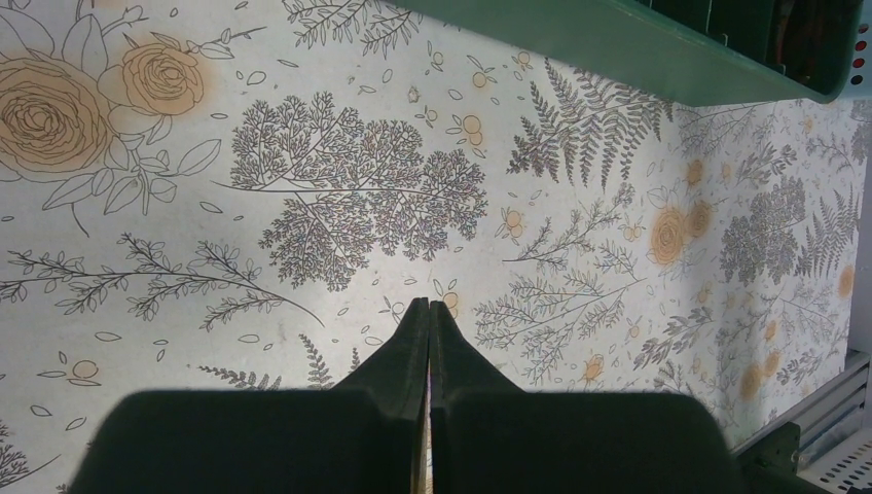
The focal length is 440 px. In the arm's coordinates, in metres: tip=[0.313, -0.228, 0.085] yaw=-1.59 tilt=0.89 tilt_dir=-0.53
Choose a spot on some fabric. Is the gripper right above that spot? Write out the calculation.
Fabric: at (295, 164)
Spot straight below the gripper: (351, 273)
Offset right in the image ≈ -0.025 m
Offset up in the image ≈ 0.051 m
Image right, in the arm's axes = (cos(yaw), sin(yaw)) = (cos(-1.59), sin(-1.59)) = (-0.019, -1.000)
Image up, in the arm's axes = (-sin(yaw), cos(yaw)) = (1.000, -0.019)
Move = offset right * image right + offset up * image up = -0.025 * (-0.019, -1.000) + 0.051 * (1.000, -0.019) = (0.051, 0.024) m
New position = tip + move = (0.313, -0.228) + (0.051, 0.024) = (0.364, -0.204) m
Length of the move = sqrt(0.051^2 + 0.024^2) = 0.056 m
Lined up (within 0.02 m)? 0.056 >= 0.02, so no
